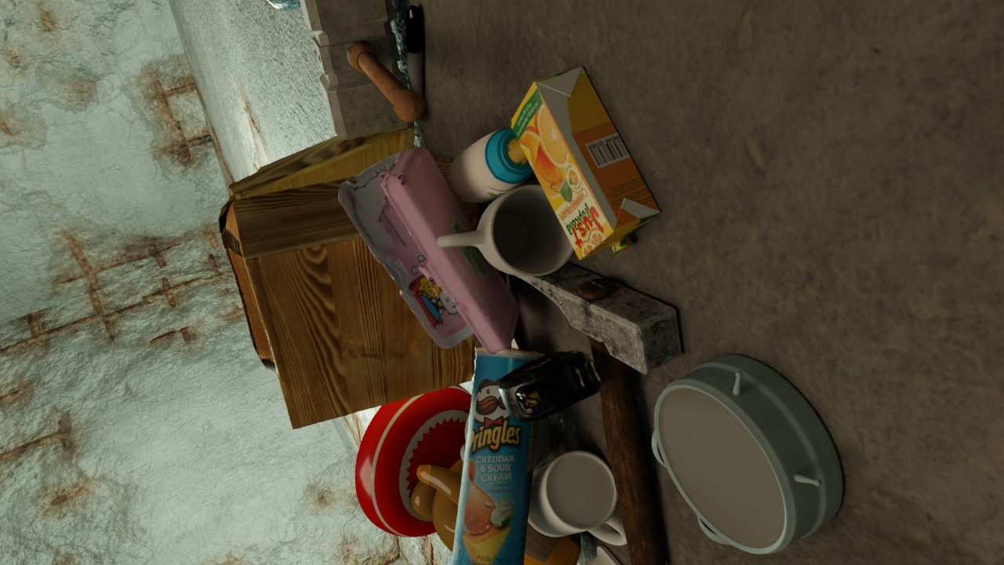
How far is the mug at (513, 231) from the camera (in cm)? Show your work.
Edge pixels: (438, 246), (543, 191)
True size across the line of sight ≈ 9.8 cm
Apparent size = √((543 - 438)² + (246 - 191)²) = 119 px
Focal length ≈ 720 px
Depth = focal length · true size / apparent size = 720 · 9.8 / 119 = 59.3 cm
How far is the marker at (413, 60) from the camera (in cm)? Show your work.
Edge pixels: (416, 5), (417, 114)
True size across the line of sight ≈ 11.1 cm
Apparent size = √((417 - 416)² + (114 - 5)²) = 109 px
Depth = focal length · true size / apparent size = 720 · 11.1 / 109 = 73.3 cm
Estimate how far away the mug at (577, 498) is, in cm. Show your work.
Edge pixels: (528, 522), (621, 522)
True size across the line of sight ≈ 9.4 cm
Apparent size = 621 - 528 = 93 px
Depth = focal length · true size / apparent size = 720 · 9.4 / 93 = 72.8 cm
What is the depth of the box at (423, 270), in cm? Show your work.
Edge pixels: (377, 162), (491, 353)
True size across the line of sight ≈ 20.6 cm
Apparent size = √((491 - 377)² + (353 - 162)²) = 222 px
Depth = focal length · true size / apparent size = 720 · 20.6 / 222 = 66.8 cm
